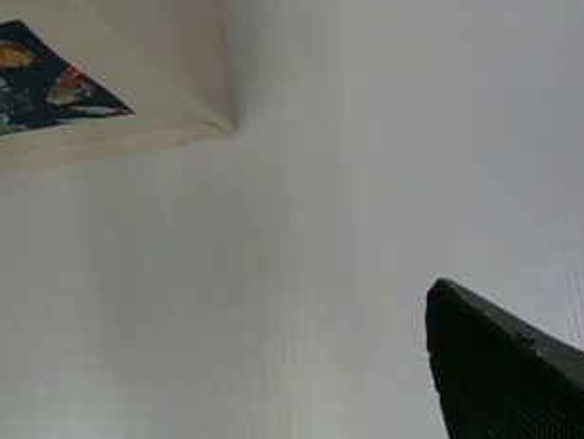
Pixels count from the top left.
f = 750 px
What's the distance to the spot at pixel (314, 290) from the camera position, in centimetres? About 45.0cm.
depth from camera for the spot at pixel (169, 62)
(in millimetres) About 391mm.
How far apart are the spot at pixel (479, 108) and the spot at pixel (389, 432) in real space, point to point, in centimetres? About 19.1cm.
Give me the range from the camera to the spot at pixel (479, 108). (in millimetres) About 443mm.
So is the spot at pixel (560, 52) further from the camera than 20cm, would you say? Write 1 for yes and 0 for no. 1
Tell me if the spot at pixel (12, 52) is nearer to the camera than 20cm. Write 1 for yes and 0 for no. 0
